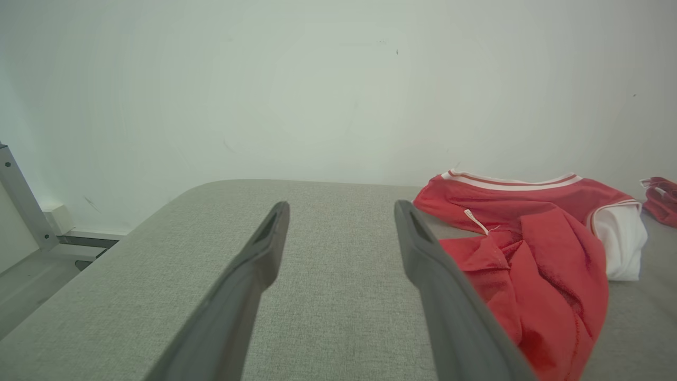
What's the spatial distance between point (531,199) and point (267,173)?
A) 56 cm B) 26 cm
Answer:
A
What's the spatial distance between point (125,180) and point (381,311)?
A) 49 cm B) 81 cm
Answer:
B
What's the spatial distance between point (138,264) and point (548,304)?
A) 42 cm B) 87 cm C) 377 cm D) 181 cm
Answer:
A
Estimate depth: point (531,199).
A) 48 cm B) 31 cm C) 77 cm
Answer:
B
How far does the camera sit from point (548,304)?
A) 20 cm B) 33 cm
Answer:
A
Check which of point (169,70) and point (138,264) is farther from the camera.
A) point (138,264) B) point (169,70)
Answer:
B
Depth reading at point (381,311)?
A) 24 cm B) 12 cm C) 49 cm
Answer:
A
